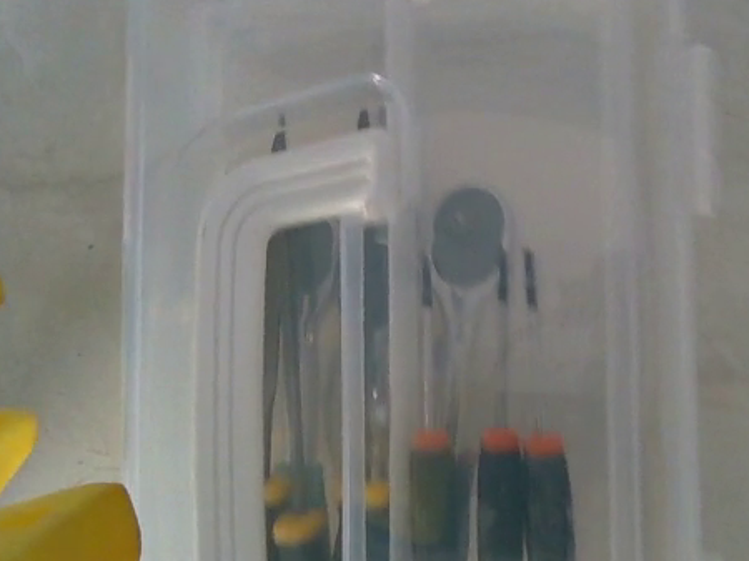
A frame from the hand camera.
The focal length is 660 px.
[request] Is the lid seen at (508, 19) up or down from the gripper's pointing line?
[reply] Move the gripper up.
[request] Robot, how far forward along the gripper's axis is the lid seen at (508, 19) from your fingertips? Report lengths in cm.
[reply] 22.5 centimeters more.
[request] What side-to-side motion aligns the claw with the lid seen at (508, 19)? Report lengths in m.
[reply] 0.022 meters to the right, roughly.
